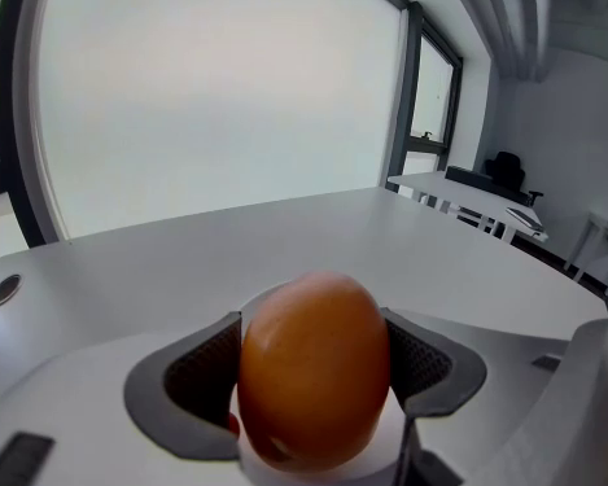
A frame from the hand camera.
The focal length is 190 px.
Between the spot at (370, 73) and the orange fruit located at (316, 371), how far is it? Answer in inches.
I'd say 46.7 in.

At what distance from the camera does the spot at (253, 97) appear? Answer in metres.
About 0.568 m.

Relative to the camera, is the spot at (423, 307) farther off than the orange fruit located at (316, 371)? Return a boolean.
True

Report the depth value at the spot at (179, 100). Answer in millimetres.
Around 452 mm.

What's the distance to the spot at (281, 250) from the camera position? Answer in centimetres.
That's 28.3 cm.

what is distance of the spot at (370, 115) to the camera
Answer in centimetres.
Roughly 89.7 cm from the viewpoint.

